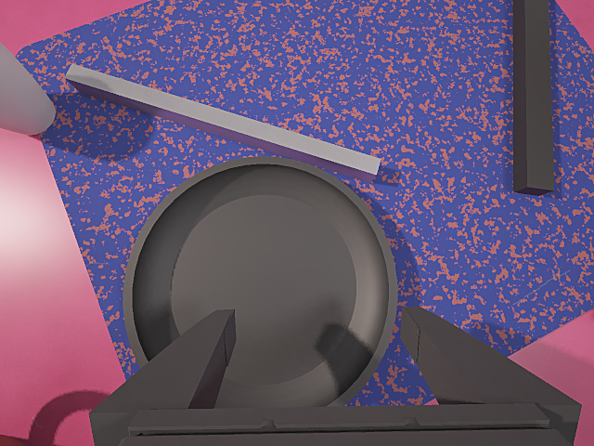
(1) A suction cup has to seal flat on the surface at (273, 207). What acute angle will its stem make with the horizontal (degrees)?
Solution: 90 deg
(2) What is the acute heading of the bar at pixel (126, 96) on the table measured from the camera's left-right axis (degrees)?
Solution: 18 deg
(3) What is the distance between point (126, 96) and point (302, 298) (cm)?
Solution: 16.6 cm
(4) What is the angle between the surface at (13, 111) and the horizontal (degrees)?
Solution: 80 deg
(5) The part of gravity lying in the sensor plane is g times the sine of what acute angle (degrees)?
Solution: 11 deg
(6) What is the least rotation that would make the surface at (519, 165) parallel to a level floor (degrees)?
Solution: 90 deg
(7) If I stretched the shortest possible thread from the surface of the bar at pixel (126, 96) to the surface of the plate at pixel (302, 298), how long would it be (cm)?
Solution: 0.7 cm
